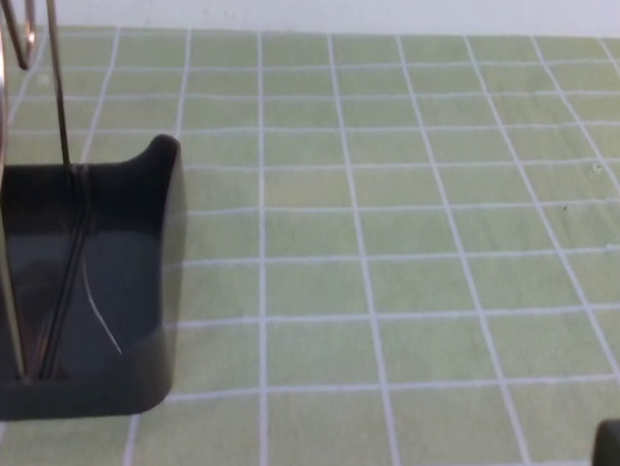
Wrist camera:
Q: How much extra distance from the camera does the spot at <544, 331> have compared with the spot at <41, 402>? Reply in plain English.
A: The distance from the camera to the spot at <544, 331> exceeds that to the spot at <41, 402> by 2.0 inches.
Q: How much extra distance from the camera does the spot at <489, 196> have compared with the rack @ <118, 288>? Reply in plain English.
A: The distance from the camera to the spot at <489, 196> exceeds that to the rack @ <118, 288> by 2.6 inches.
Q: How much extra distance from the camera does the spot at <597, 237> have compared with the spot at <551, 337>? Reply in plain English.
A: The distance from the camera to the spot at <597, 237> exceeds that to the spot at <551, 337> by 2.4 inches.
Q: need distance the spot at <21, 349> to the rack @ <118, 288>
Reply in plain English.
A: The vector from the spot at <21, 349> to the rack @ <118, 288> has a length of 2.5 inches.
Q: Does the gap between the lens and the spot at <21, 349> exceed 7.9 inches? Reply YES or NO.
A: YES.
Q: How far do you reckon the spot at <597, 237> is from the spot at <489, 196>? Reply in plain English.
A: In the real scene, the spot at <597, 237> and the spot at <489, 196> are separated by 2.5 inches, point to point.
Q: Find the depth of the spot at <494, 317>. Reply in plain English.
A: The range from the camera to the spot at <494, 317> is 14.0 inches.
